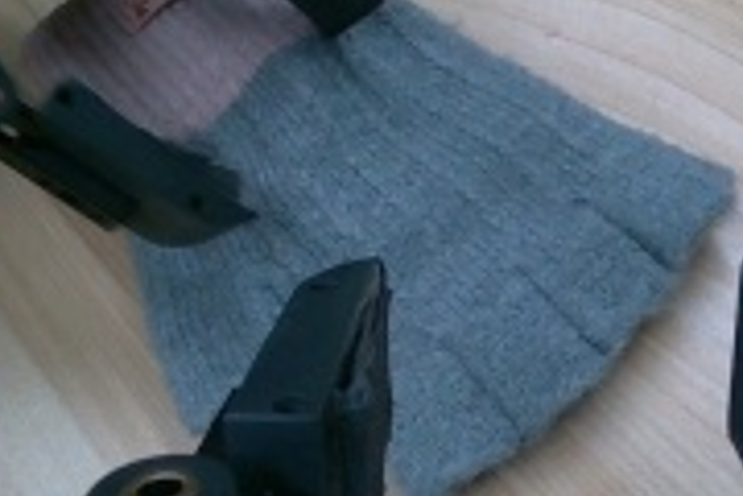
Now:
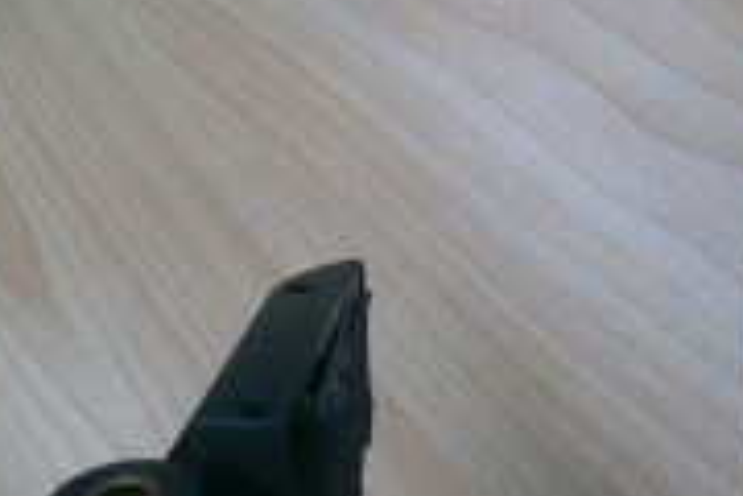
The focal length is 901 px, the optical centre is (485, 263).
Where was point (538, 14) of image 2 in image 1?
[647, 94]
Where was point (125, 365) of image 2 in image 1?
hidden
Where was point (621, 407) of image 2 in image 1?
out of view
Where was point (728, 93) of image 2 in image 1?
out of view
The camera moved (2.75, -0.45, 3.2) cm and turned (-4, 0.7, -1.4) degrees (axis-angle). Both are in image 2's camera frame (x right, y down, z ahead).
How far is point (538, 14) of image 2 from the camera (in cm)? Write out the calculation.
Match in image 1: (647, 94)
Lens distortion: small
Without the rotation = (647, 94) rotated by (4, -0.7, 1.4) degrees = (643, 32)
Shift in x = 643 - 538 = 105 px
Pixels from centre = 643 - 485 = 158 px
Depth = (focal length * move right - pixels from centre * move ahead) / shift = (901 * 2.75 - 158 * 3.2) / 105 = (2477.75 - 505.6) / 105 = 1972.15 / 105 = 18.8 cm
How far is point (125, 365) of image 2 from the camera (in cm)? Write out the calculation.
Match in image 1: hidden, so can't triangulate
Depth ≈ 16.5 cm
